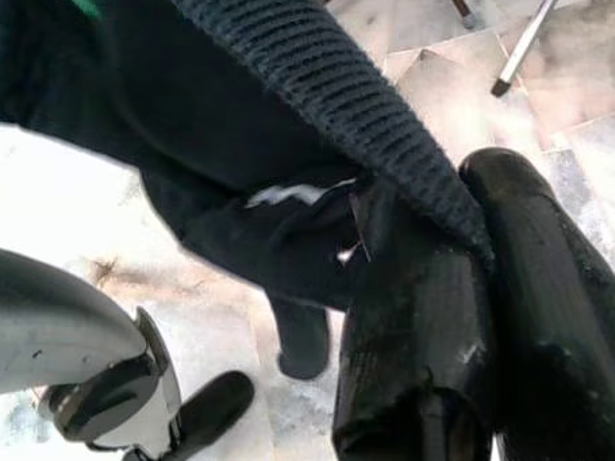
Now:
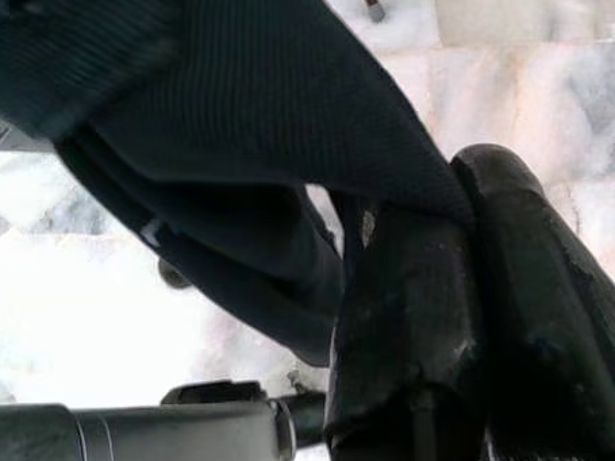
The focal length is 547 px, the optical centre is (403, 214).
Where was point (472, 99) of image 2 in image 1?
hidden
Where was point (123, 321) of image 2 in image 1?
out of view
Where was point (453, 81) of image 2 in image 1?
hidden
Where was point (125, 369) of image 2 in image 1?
out of view
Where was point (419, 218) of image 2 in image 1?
on the gripper
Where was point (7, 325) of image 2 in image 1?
out of view
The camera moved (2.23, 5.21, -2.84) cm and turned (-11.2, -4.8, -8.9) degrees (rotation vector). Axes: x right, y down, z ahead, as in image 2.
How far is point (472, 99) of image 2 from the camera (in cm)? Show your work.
In image 1: hidden, so can't triangulate
Estimated depth ~ 91.1 cm
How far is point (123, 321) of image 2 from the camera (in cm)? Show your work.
In image 1: out of view, so can't triangulate
Estimated depth ~ 77.3 cm
